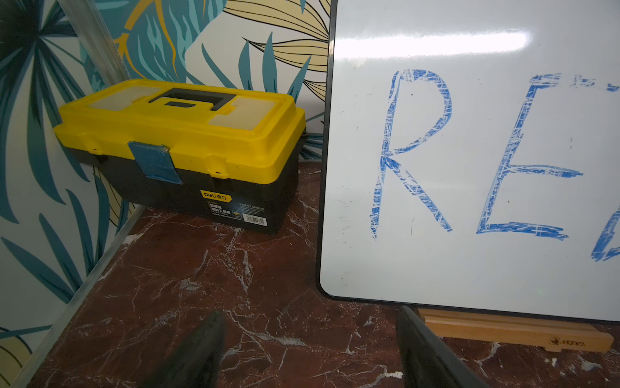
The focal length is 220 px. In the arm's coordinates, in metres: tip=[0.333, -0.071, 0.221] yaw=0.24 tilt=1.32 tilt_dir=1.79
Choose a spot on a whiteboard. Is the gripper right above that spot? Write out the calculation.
Whiteboard: pixel (470, 196)
Going straight down, the gripper lands: below the image
Error right in the image ≈ 0.168 m
Error up in the image ≈ 0.127 m
Image right, in the arm's axes = (cos(yaw), sin(yaw)) = (cos(0.24), sin(0.24)) = (0.971, 0.238)
Image up, in the arm's axes = (-sin(yaw), cos(yaw)) = (-0.238, 0.971)
Move = error right × image right + error up × image up = 0.168 × (0.971, 0.238) + 0.127 × (-0.238, 0.971) = (0.133, 0.163) m
Target = tip + move = (0.333, -0.071) + (0.133, 0.163) = (0.466, 0.092) m
Distance to move = √(0.133² + 0.163²) = 0.210 m
Lined up (within 0.02 m)? 0.210 ≥ 0.02, so no
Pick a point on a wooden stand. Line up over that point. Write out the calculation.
Wooden stand: pixel (556, 336)
Going straight down, the gripper lands: below the image
Error right in the image ≈ 0.271 m
Error up in the image ≈ 0.041 m
Image right, in the arm's axes = (cos(yaw), sin(yaw)) = (cos(0.24), sin(0.24)) = (0.971, 0.238)
Image up, in the arm's axes = (-sin(yaw), cos(yaw)) = (-0.238, 0.971)
Move = error right × image right + error up × image up = 0.271 × (0.971, 0.238) + 0.041 × (-0.238, 0.971) = (0.253, 0.104) m
Target = tip + move = (0.333, -0.071) + (0.253, 0.104) = (0.586, 0.033) m
Distance to move = √(0.253² + 0.104²) = 0.274 m
Already lined up (within 0.02 m)? 0.274 ≥ 0.02, so no
